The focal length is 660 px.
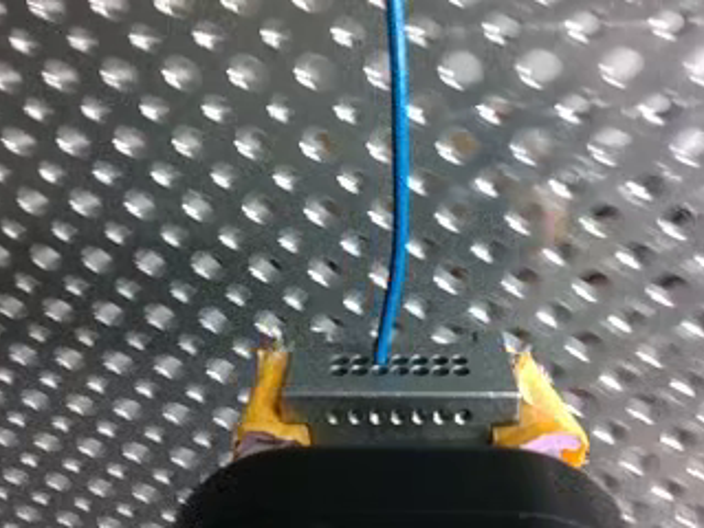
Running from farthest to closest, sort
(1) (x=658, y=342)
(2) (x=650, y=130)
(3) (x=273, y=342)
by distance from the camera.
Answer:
(3) (x=273, y=342) → (1) (x=658, y=342) → (2) (x=650, y=130)

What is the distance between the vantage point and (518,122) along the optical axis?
0.175 metres

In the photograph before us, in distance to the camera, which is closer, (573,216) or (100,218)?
(573,216)

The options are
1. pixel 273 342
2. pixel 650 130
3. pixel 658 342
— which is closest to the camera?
pixel 650 130

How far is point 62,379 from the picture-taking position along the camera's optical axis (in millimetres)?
255

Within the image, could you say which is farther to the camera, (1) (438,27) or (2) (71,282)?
(2) (71,282)

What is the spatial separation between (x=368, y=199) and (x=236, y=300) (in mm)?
60

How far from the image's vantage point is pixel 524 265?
0.190 meters

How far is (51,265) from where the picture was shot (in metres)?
0.236

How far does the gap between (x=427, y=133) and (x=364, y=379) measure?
8.9 cm

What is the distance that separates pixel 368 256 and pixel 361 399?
92 mm

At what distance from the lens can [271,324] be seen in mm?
222

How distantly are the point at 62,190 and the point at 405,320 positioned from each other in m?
0.119

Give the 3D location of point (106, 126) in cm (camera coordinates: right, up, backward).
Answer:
(-7.5, 4.2, -20.9)

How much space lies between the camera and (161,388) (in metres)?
0.244

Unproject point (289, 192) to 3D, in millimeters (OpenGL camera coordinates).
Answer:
(-19, 21, -201)

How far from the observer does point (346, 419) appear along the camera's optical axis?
0.379 ft

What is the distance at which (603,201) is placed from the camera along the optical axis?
0.581 ft

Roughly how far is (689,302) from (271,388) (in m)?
0.124

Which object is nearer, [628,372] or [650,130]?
[650,130]

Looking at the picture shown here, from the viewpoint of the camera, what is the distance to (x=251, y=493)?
0.256 feet

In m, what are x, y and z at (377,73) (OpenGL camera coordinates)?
(0.007, 0.052, -0.181)

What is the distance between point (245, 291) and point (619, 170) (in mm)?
121
